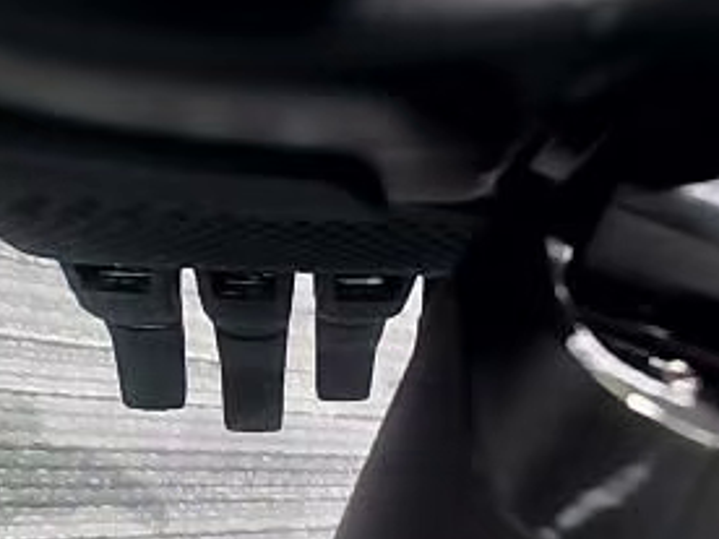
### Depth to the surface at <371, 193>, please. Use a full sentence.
From where the picture was taken, the surface at <371, 193> is about 0.064 meters away.

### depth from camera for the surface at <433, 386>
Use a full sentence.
The photo places the surface at <433, 386> at a depth of 0.065 meters.

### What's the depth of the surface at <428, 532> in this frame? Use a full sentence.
The surface at <428, 532> is at a depth of 0.062 meters.

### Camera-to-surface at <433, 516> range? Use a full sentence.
The range from the camera to the surface at <433, 516> is 0.062 meters.

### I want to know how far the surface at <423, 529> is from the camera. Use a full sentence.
The surface at <423, 529> appears at a camera distance of 0.062 meters.

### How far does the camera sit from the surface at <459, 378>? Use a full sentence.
The surface at <459, 378> is at a depth of 0.062 meters.

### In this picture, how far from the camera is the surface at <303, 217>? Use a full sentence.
The camera sees the surface at <303, 217> at a depth of 0.069 meters.

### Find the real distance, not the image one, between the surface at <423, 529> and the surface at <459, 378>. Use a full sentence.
The vector from the surface at <423, 529> to the surface at <459, 378> has a length of 0.013 meters.

